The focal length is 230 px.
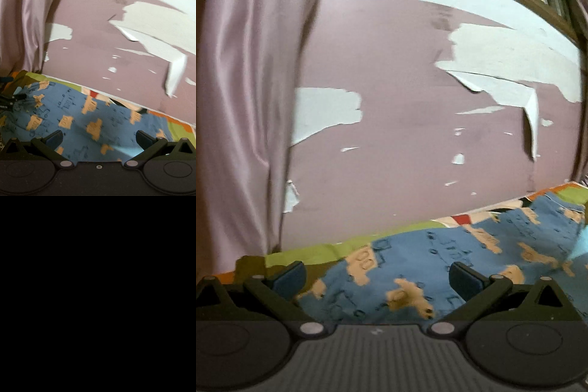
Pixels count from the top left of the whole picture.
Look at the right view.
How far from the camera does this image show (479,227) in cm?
37.9

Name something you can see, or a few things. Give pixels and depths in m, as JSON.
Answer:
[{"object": "blue pants", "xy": [436, 272], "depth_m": 0.256}]

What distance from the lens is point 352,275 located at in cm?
24.5

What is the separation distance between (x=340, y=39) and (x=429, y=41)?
0.504 ft

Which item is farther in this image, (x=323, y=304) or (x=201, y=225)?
(x=201, y=225)

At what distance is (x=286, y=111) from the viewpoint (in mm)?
253

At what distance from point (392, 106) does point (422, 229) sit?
0.20m

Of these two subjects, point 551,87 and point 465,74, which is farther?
point 551,87

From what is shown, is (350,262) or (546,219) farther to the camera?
(546,219)

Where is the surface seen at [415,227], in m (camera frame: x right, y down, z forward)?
(0.039, 0.052, 0.364)

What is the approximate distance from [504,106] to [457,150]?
0.539 ft

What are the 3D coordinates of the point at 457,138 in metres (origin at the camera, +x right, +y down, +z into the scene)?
(0.129, -0.114, 0.417)

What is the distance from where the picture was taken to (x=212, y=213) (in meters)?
0.28

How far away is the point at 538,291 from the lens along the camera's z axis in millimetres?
72

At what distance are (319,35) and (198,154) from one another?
0.26 meters

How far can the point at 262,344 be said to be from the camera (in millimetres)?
42

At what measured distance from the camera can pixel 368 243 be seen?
0.30 m

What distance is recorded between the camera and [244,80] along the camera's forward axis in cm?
19.8
